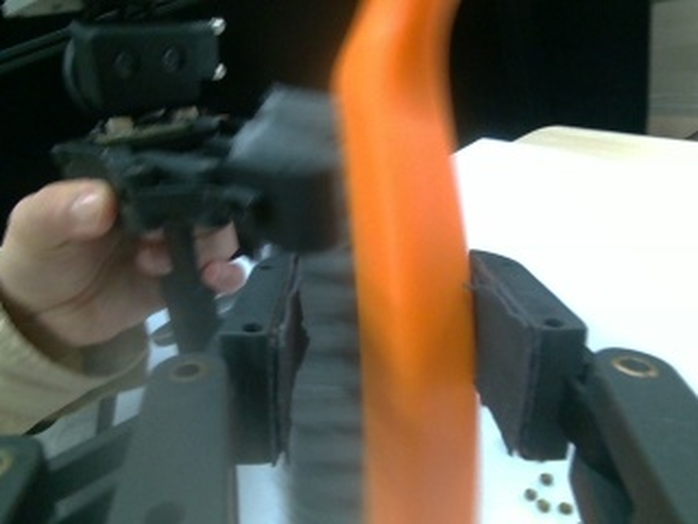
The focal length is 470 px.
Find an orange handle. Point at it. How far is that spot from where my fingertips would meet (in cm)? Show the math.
Where the fingertips would meet: at (379, 297), depth ≈ 11.2 cm
Orange handle: at (404, 219), depth ≈ 7.8 cm
Ahead = object depth − fingertip depth = 7.8 − 11.2 = -3.4 cm
Right of the fingertips ≈ 0.2 cm
Down from the fingertips ≈ -1.5 cm
Distance = √(ahead² + right² + down²) = √((-3.4)² + 0.2² + (-1.5)²) = 3.7 cm
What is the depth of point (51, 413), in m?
0.257
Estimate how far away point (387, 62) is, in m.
0.078
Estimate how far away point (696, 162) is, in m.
0.429
